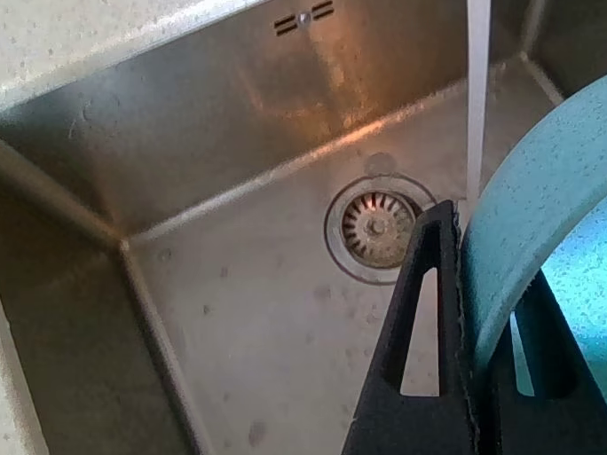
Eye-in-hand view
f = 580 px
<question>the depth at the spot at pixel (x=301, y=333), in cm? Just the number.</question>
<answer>53.5</answer>
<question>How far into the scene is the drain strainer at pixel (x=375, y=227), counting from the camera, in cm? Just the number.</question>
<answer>56.4</answer>
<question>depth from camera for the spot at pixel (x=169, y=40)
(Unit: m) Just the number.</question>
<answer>0.426</answer>
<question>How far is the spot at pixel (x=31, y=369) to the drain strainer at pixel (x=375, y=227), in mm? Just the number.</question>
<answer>318</answer>
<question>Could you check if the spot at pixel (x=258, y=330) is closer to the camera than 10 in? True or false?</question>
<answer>false</answer>
